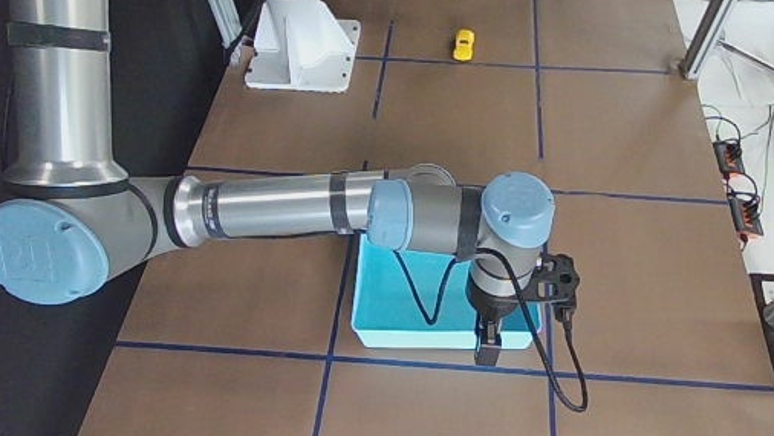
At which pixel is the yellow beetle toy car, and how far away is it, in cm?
(464, 46), 147.0 cm
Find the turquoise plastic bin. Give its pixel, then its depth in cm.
(403, 300), 107.3 cm
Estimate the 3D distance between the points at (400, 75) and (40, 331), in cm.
93.2
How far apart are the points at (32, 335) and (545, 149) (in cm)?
105.9
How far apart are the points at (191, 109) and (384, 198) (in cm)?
111.4
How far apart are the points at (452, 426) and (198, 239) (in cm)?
52.0
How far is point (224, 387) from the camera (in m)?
0.99
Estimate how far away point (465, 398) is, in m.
0.98
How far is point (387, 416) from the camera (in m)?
0.96
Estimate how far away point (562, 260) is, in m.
0.71
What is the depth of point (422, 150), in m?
1.30
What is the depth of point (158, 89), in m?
1.31
